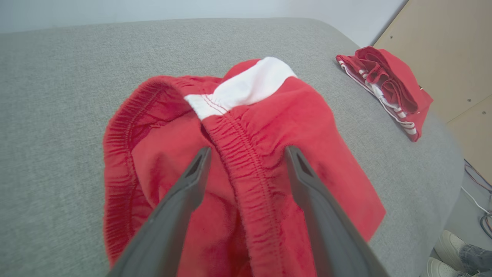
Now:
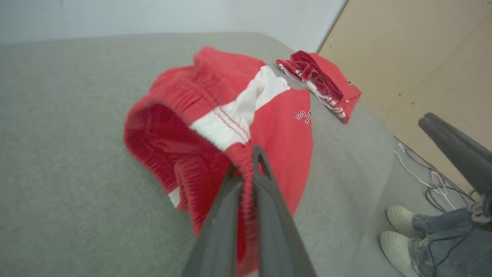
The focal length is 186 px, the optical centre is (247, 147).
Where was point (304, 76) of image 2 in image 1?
[369, 78]
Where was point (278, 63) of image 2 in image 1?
[338, 59]
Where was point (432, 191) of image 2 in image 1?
[490, 218]
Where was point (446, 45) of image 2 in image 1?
out of view
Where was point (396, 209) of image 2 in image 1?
[443, 234]
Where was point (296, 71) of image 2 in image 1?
[360, 71]
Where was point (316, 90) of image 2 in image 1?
[382, 96]
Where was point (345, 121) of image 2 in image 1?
[414, 139]
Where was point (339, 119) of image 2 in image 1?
[407, 136]
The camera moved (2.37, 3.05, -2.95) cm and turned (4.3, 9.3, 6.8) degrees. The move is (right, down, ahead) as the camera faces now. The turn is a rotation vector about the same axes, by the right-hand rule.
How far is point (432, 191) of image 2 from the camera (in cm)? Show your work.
Same point in image 1: (490, 218)
Lens distortion: too large to triangulate
Depth ≈ 94.6 cm
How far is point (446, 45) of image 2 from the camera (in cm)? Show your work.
Same point in image 1: out of view, so can't triangulate
Depth ≈ 82.3 cm
